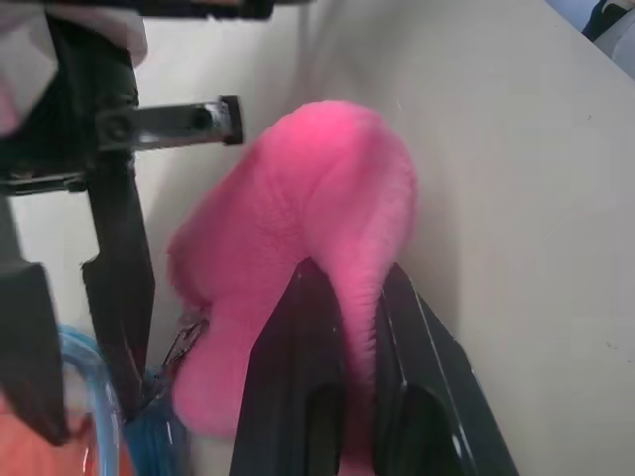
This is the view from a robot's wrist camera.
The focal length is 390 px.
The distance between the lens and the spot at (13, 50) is 8 cm.
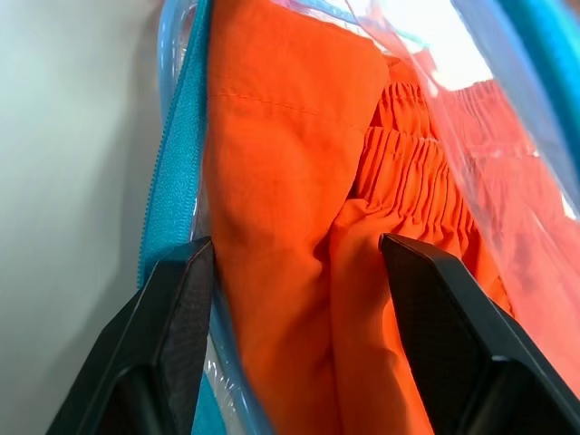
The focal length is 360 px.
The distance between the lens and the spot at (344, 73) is 11 cm.
